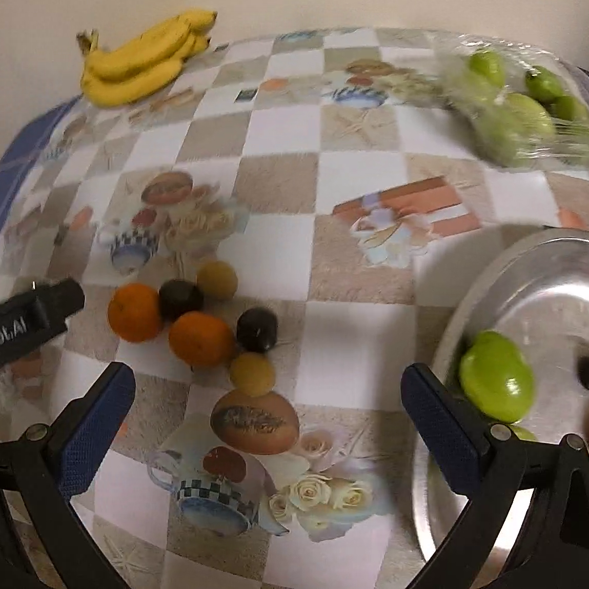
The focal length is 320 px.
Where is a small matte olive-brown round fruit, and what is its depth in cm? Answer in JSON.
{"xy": [217, 280], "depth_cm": 18.8}
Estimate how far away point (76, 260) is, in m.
0.258
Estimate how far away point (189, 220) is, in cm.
23.6
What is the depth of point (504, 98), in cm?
17.7
